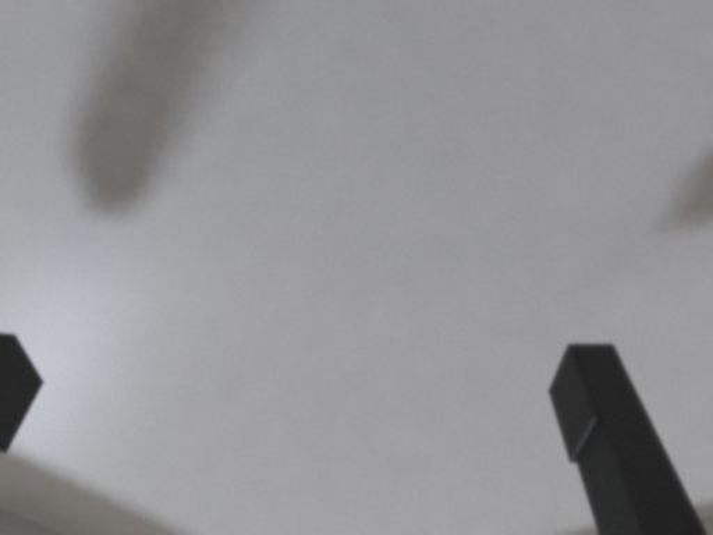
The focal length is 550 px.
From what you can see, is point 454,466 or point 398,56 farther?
point 454,466

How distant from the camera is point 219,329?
4.54 inches

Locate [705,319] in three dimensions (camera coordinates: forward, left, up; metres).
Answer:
(0.111, -0.071, -0.011)

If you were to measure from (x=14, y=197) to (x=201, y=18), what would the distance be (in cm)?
4.7

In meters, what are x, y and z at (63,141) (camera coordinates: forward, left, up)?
(0.085, 0.046, 0.020)

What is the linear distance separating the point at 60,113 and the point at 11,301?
48 mm

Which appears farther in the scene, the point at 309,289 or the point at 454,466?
the point at 454,466

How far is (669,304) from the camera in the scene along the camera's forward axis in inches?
4.27

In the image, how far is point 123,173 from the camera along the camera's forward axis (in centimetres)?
8.9

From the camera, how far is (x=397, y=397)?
13.1cm

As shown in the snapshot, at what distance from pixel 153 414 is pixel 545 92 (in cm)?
11.6

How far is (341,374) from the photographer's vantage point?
0.411 ft

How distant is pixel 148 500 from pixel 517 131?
6.16 inches

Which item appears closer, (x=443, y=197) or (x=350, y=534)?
(x=443, y=197)

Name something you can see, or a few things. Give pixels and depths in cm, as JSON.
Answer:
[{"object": "tray", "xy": [347, 257], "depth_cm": 10.1}]

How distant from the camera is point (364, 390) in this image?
0.130m

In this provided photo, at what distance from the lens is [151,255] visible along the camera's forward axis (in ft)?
0.333

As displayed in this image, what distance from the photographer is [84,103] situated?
81 millimetres
